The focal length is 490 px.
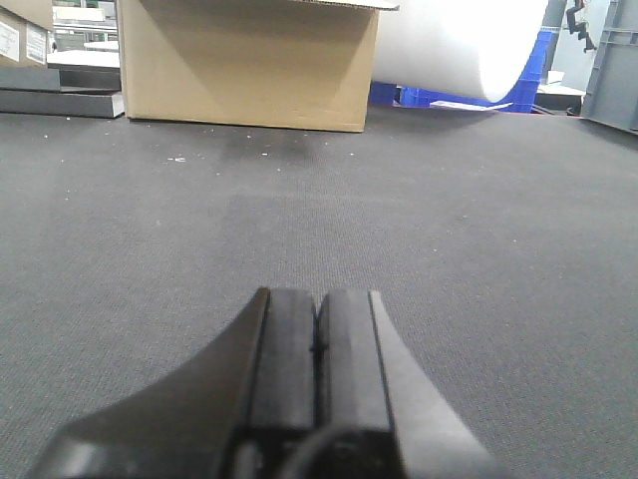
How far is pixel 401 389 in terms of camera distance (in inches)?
3.12

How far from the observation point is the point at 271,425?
0.243 ft

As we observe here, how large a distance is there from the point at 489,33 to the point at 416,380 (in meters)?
1.060

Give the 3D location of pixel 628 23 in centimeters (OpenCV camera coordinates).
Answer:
(71.1, -43.1, 110.0)

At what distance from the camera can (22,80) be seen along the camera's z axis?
85.4 cm

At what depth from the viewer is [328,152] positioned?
0.793 m

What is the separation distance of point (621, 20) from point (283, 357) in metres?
1.334

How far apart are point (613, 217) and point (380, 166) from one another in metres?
0.306

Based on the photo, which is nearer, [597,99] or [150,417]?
[150,417]

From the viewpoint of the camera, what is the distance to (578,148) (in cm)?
95.3

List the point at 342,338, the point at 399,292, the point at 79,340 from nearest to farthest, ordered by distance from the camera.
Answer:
the point at 342,338 → the point at 79,340 → the point at 399,292

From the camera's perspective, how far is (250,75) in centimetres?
86.9

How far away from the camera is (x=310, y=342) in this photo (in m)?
0.095

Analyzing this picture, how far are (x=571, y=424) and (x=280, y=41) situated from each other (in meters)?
0.741

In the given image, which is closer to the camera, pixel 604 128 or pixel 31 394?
pixel 31 394

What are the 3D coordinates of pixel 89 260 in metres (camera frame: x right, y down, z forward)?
(-0.180, 0.036, 0.410)

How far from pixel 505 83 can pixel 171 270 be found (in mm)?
1032

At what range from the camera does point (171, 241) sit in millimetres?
455

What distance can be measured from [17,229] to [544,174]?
71.0 centimetres

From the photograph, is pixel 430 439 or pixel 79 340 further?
pixel 79 340

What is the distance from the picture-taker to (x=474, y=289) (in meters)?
0.417

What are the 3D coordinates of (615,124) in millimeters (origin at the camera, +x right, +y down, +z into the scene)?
(712, -216, 1152)

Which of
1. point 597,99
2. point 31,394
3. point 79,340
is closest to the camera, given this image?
point 31,394
